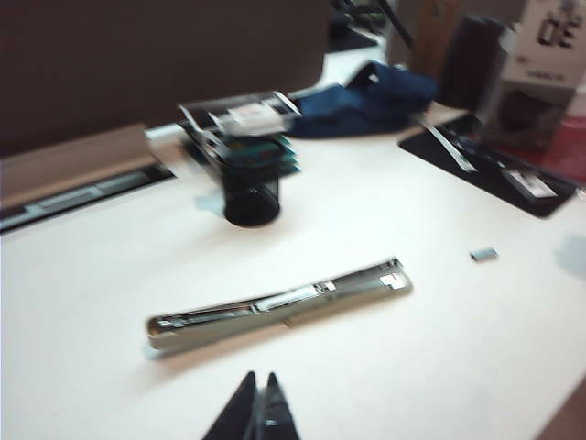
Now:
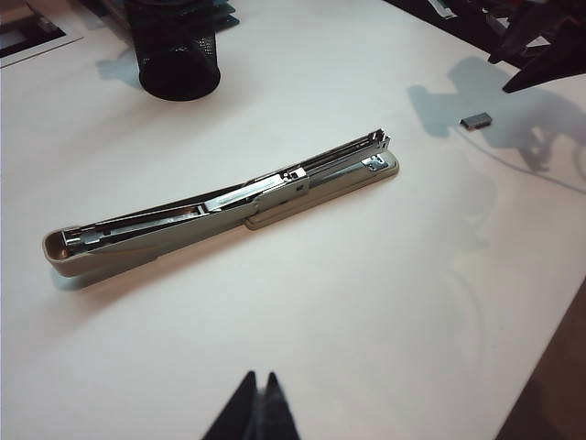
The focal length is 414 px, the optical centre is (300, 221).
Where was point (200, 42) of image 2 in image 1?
[268, 187]
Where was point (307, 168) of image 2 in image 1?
[337, 283]
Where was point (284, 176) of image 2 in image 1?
[318, 289]
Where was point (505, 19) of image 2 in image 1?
[518, 174]
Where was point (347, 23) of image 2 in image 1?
[384, 173]
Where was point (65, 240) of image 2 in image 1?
[159, 322]
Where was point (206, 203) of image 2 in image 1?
[258, 305]
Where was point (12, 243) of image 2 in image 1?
[121, 322]
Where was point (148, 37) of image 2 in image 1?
[233, 184]
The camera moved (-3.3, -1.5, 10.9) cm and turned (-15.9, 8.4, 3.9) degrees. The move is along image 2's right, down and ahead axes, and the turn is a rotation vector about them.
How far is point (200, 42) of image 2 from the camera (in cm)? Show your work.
Same point in image 1: (268, 187)
Lens distortion: small
Without the rotation = (268, 187) rotated by (15.9, -8.4, -3.9) degrees = (195, 68)
Shift in y = 68 - 42 = 26 px
Pixels from centre = 68 - 221 = -153 px
Depth = (focal length · move down - pixels from centre · move ahead) / shift = (414 · (-1.5) - (-153) · 10.9) / 26 = (-621 - (-1667.7)) / 26 = 1046.7 / 26 = 40.3 cm
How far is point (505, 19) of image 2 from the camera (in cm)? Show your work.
Same point in image 1: (518, 174)
Lens distortion: small
Without the rotation = (518, 174) rotated by (15.9, -8.4, -3.9) degrees = (451, 44)
Shift in x = 451 - 505 = -54 px
Pixels from centre = 451 - 300 = 151 px
Depth = (focal length · move right - pixels from centre · move ahead) / shift = (414 · (-3.3) - 151 · 10.9) / (-54) = (-1366.2 - 1645.9) / (-54) = -3012.1 / (-54) = 55.8 cm
